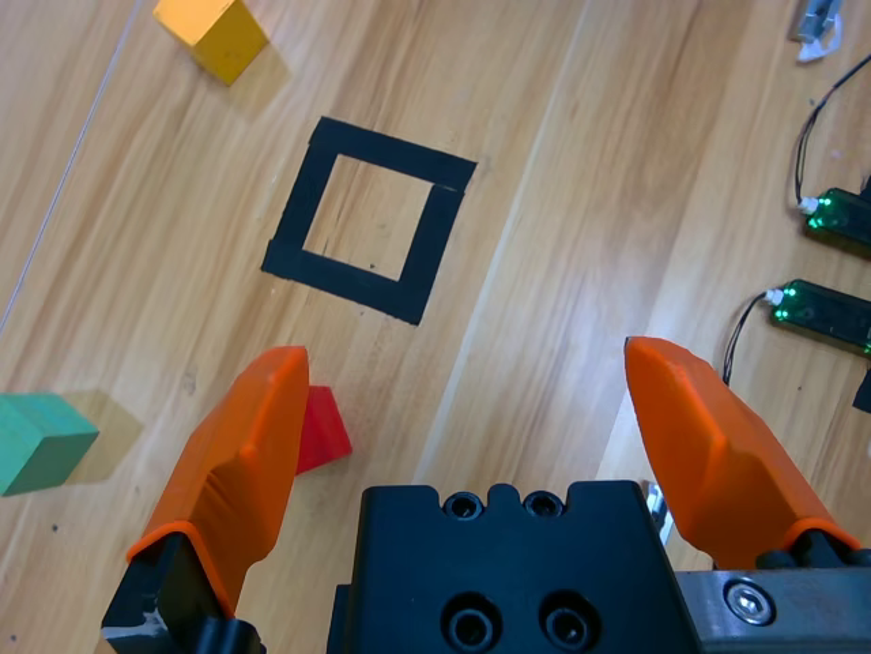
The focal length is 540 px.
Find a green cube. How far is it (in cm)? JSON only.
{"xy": [41, 439], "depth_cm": 28.4}
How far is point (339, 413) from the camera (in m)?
0.306
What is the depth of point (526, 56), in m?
0.317
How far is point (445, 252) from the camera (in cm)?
30.9
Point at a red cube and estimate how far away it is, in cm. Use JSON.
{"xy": [324, 429], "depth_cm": 27.6}
